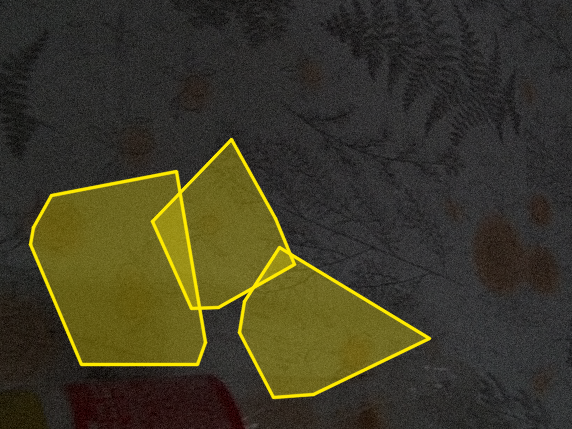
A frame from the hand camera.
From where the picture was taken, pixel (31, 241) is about 18.7 centimeters away.
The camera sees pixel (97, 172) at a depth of 20.3 centimeters.
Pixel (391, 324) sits 26.3 centimeters from the camera.
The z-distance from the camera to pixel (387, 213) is 27.4 centimeters.
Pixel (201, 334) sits 21.2 centimeters from the camera.
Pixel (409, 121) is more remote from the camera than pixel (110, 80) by 8.3 centimeters.
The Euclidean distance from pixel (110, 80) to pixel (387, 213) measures 14.3 centimeters.
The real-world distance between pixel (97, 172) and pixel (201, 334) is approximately 7.2 centimeters.
